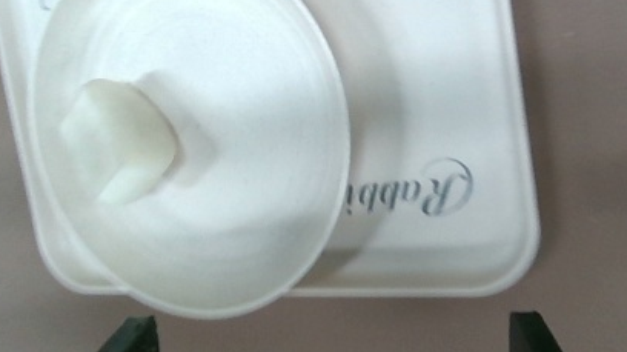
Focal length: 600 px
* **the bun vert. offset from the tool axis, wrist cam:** 29 millimeters up.
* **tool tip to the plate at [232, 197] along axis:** 164 millimeters.
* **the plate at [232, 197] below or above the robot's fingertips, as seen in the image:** Above.
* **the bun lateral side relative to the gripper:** Left.
